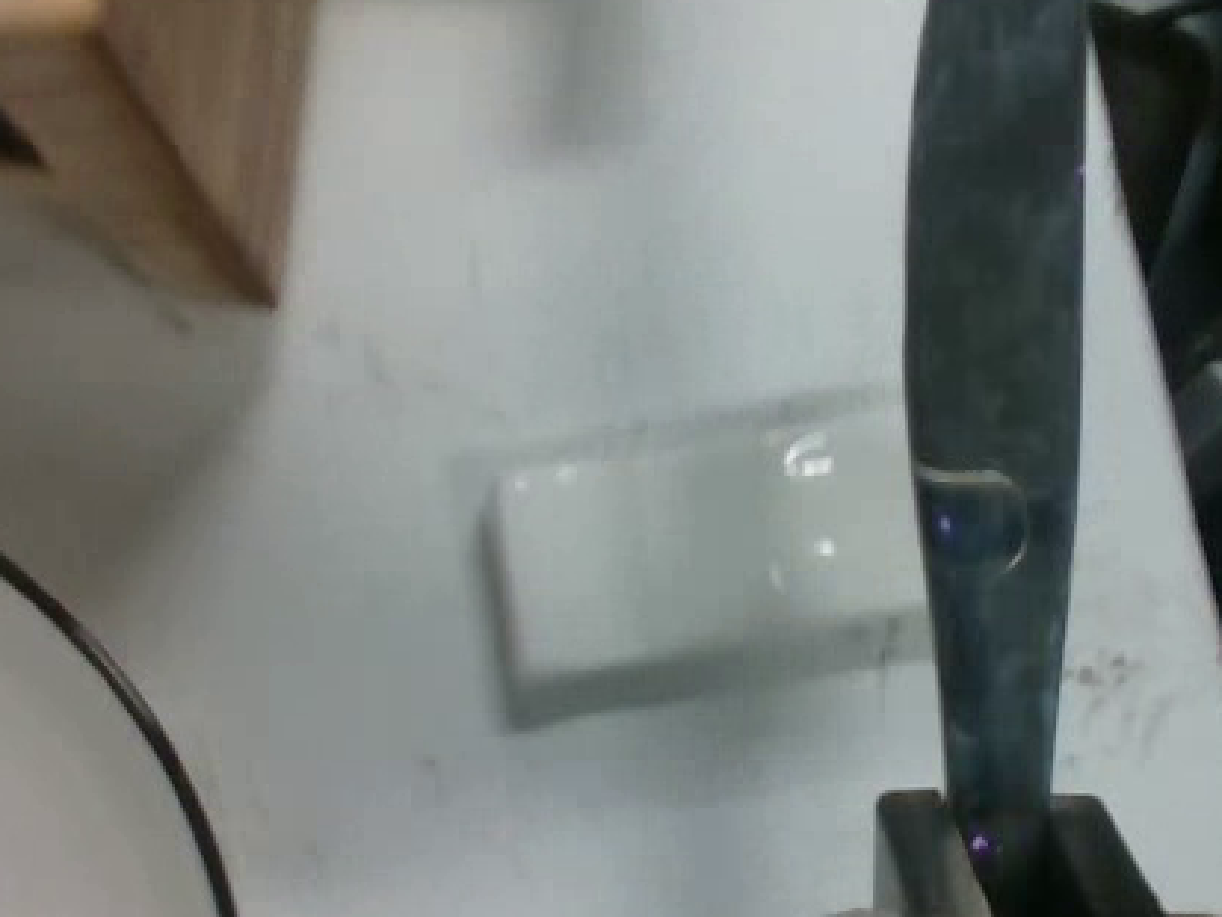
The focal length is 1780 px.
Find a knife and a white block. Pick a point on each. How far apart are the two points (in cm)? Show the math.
Knife: at (1007, 365), depth: about 17.9 cm
White block: at (696, 566), depth: about 25.0 cm
Difference in the image plane: about 3.7 cm
Depth difference = 25.0 - 17.9 = 7.1 cm
Total distance = sqrt(difference in the image plane^2 + depth difference^2) = sqrt(3.7^2 + 7.1^2) = 8.0 cm
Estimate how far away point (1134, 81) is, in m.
0.680
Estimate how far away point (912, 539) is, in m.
0.255
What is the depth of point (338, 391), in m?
0.262
